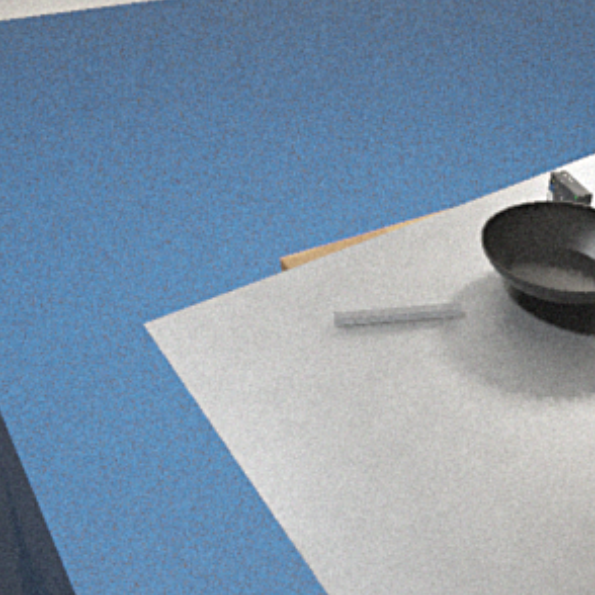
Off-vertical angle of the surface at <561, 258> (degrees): 89
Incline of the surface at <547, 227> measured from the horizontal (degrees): 44
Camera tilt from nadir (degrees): 53
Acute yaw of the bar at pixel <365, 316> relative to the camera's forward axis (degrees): 89
